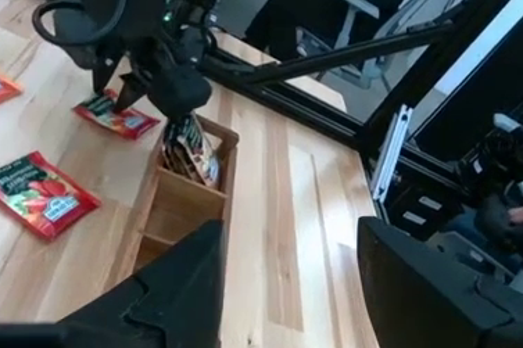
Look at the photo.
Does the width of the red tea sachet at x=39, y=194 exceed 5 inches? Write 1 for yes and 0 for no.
0
